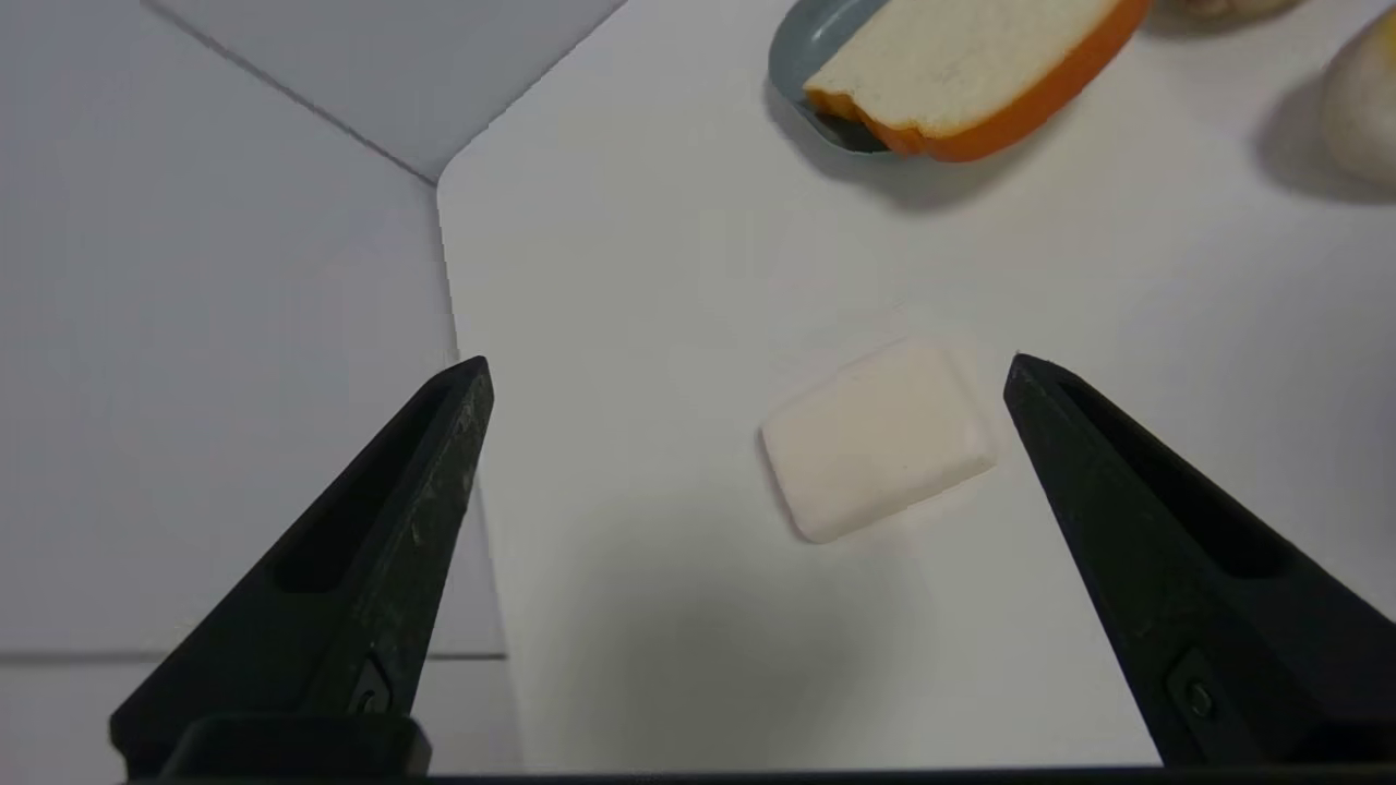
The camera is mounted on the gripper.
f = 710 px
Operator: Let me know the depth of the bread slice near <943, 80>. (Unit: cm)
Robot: Approximately 29 cm
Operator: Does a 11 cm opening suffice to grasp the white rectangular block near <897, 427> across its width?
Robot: Yep
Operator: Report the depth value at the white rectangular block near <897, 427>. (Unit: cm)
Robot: Approximately 28 cm
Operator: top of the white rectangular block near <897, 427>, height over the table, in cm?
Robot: Approximately 3 cm
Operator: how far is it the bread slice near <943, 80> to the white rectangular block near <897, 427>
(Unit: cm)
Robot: Approximately 14 cm
